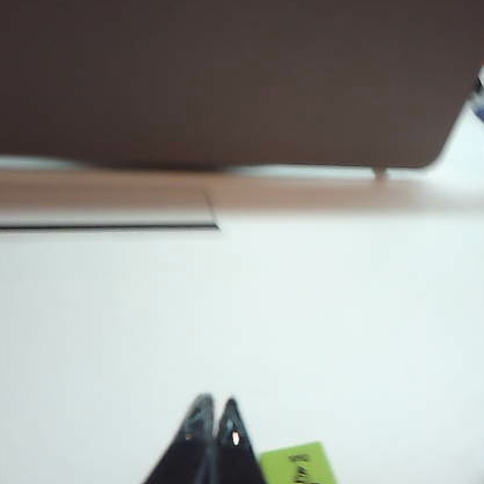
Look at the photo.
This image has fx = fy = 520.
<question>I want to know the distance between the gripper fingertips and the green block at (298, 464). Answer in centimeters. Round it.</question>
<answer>33</answer>
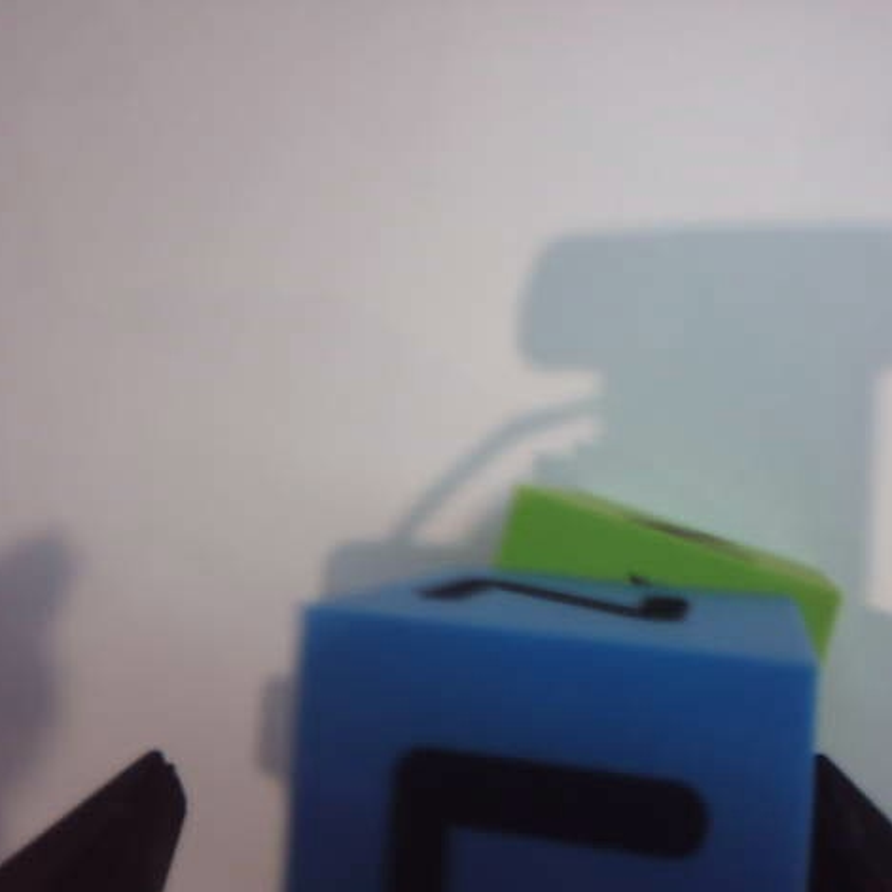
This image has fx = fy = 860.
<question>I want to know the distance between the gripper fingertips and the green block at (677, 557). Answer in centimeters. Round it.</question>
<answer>5</answer>
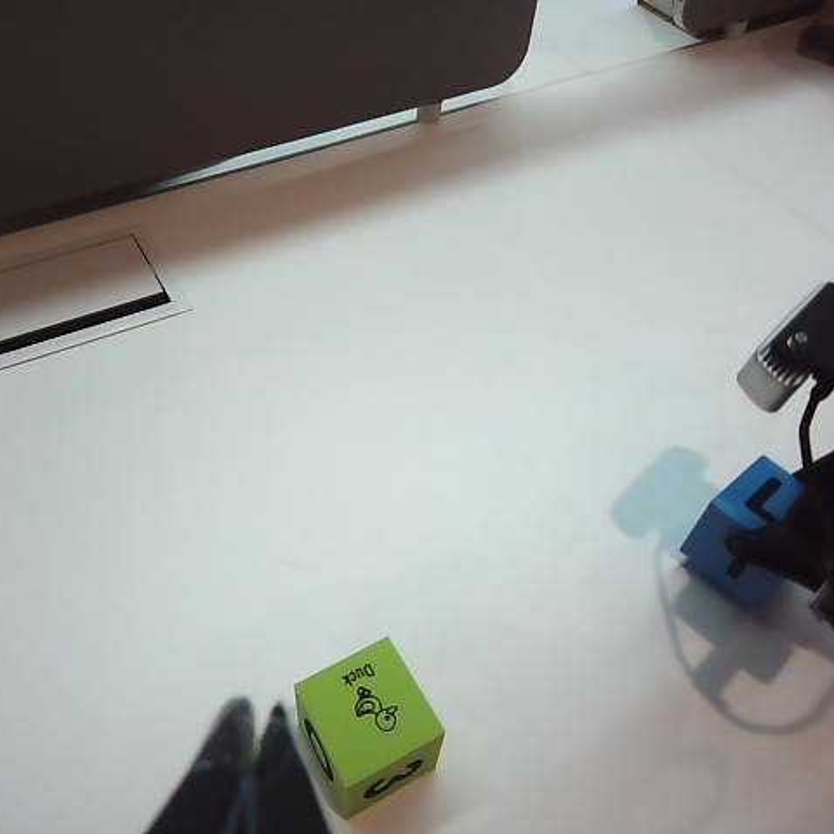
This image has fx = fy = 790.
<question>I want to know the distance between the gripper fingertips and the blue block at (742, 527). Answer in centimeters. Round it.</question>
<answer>39</answer>
